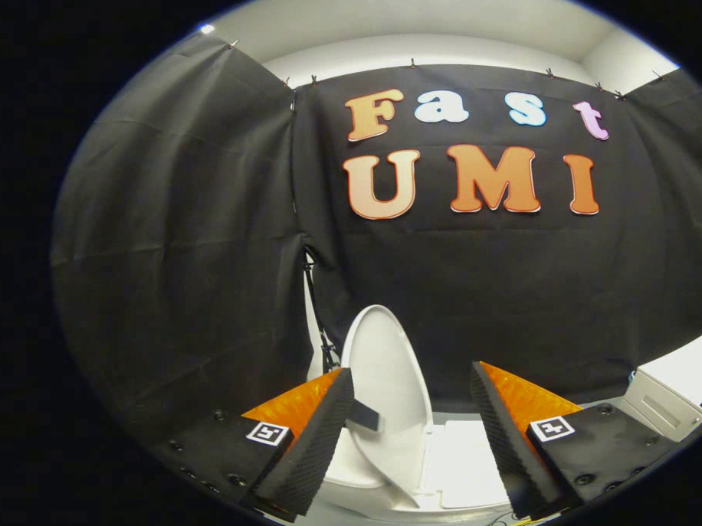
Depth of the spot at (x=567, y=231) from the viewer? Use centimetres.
74.8
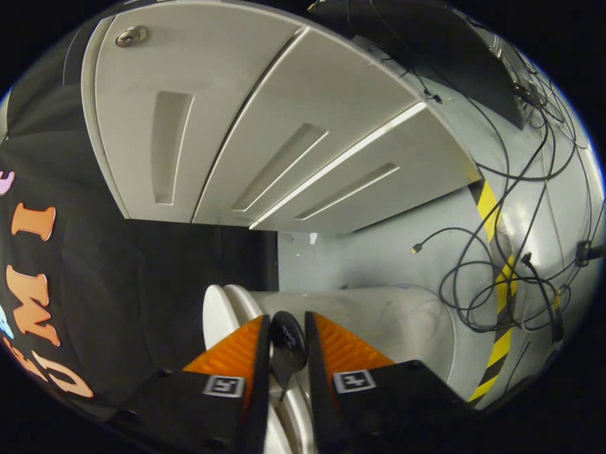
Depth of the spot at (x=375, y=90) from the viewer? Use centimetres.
13.2
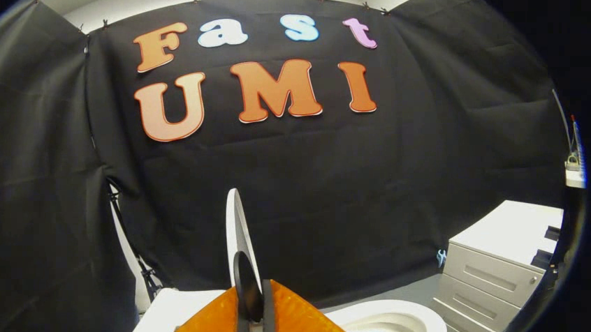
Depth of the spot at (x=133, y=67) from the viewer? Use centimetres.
86.6
